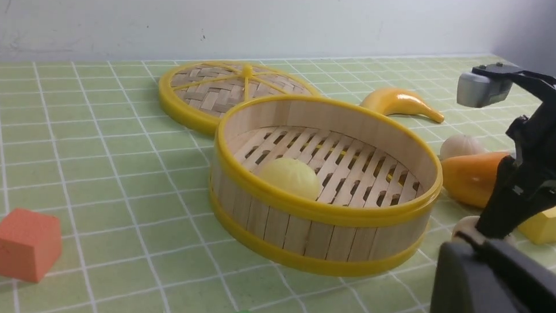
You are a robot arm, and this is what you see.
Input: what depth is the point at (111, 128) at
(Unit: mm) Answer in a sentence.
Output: The camera sees the point at (111, 128) at a depth of 583 millimeters.
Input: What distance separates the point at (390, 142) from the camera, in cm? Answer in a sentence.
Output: The camera is separated from the point at (390, 142) by 56.9 centimeters.
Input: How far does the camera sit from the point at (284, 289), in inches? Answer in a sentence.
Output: The camera is separated from the point at (284, 289) by 16.1 inches.
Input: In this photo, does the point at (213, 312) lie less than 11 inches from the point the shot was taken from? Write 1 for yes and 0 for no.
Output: 0
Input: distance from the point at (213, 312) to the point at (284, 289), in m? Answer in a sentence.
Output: The real-world distance between the point at (213, 312) and the point at (284, 289) is approximately 0.062 meters.
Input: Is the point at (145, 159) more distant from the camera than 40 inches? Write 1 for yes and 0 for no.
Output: 0
